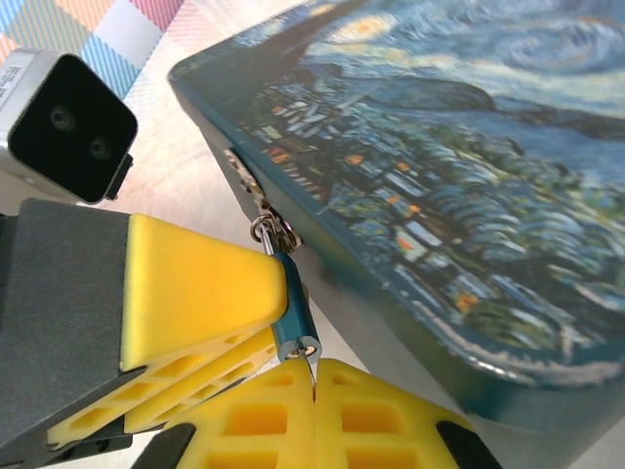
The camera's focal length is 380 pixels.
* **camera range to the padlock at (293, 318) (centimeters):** 9.8
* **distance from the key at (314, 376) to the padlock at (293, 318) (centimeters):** 2.0
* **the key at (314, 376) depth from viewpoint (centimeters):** 8.1
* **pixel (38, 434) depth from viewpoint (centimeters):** 7.6
